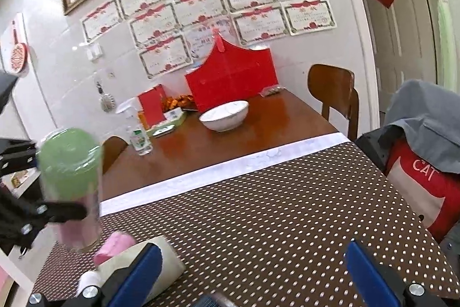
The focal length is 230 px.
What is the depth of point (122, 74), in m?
1.05
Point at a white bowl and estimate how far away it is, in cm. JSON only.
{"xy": [225, 117], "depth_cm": 67.3}
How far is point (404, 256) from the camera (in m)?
0.22
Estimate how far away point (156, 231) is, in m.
0.40
